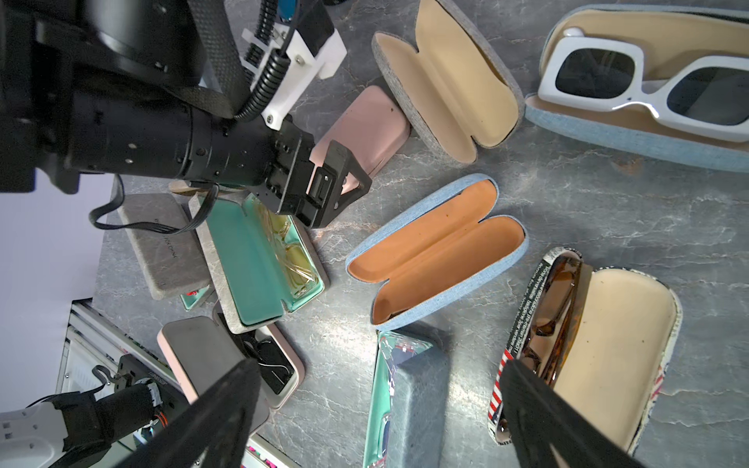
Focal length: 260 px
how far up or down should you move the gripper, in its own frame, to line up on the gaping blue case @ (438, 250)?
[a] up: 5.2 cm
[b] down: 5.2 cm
b
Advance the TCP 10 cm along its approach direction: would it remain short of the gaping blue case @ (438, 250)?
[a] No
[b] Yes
b
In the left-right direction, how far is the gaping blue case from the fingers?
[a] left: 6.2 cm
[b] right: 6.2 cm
b
